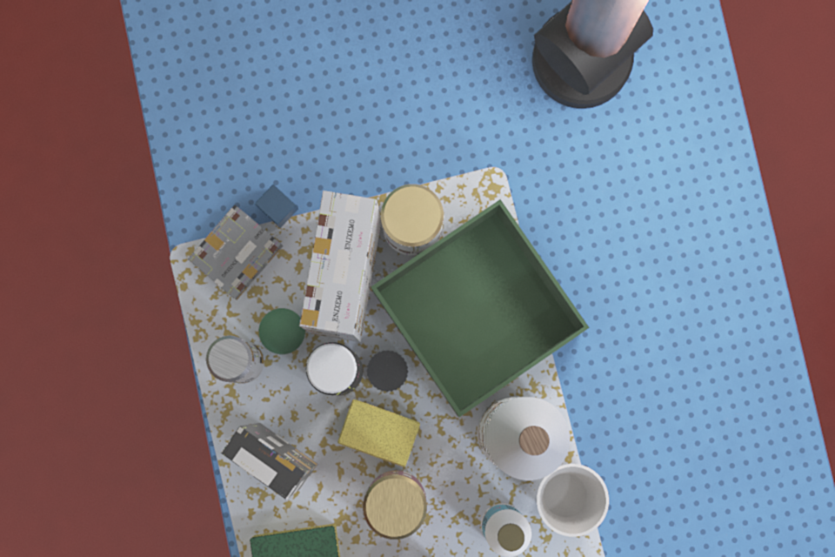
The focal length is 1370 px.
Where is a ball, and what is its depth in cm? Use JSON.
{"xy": [281, 331], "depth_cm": 164.6}
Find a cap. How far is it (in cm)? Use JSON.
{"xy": [387, 371], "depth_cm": 167.8}
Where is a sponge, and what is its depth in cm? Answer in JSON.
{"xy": [378, 432], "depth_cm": 165.9}
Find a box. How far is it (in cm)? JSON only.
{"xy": [269, 459], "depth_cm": 149.3}
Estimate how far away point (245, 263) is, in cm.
168.6
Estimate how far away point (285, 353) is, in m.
1.668
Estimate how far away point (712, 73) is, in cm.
173.4
